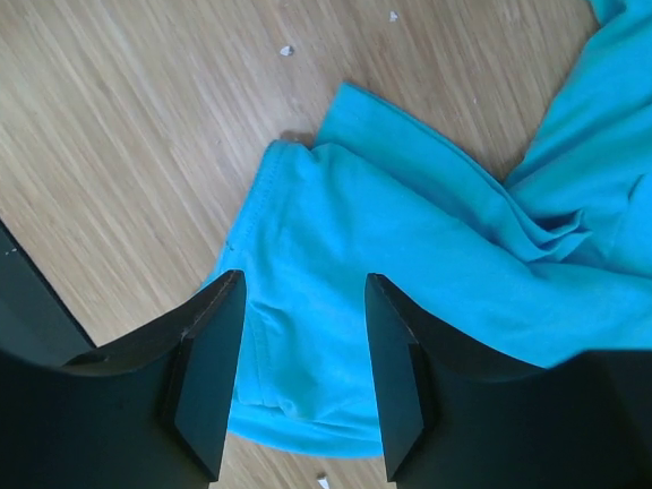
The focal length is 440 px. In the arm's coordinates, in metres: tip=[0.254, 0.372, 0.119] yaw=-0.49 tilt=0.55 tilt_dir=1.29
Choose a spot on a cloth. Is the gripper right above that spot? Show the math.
Cloth: at (547, 264)
Spot straight below the gripper: (325, 207)
Error right in the picture ≈ 0.110 m
Error up in the picture ≈ -0.021 m
Picture right, in the arm's axes = (cos(yaw), sin(yaw)) = (cos(-0.49), sin(-0.49)) = (0.882, -0.471)
Picture up, in the arm's axes = (-sin(yaw), cos(yaw)) = (0.471, 0.882)
Move = error right * picture right + error up * picture up = 0.110 * (0.882, -0.471) + (-0.021) * (0.471, 0.882) = (0.087, -0.070) m
Goal = tip + move = (0.254, 0.372) + (0.087, -0.070) = (0.341, 0.302) m
Distance to move = sqrt(0.087^2 + (-0.070)^2) = 0.112 m
Lined up (within 0.02 m)? 0.112 >= 0.02, so no
